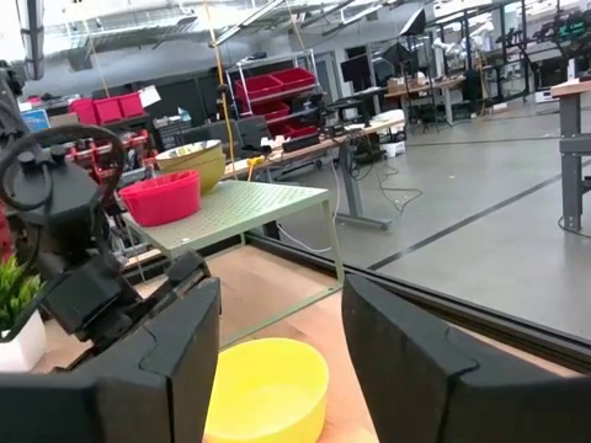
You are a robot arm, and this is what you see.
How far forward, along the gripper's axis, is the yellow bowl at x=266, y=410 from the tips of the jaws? 175 mm
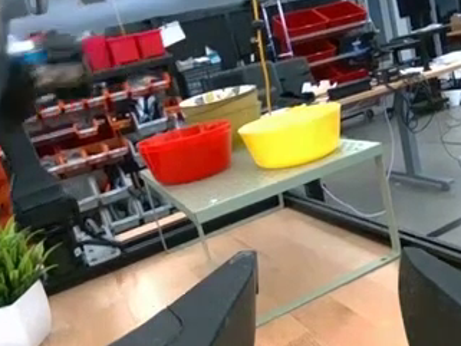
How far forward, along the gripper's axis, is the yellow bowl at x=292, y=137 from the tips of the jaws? 381 mm
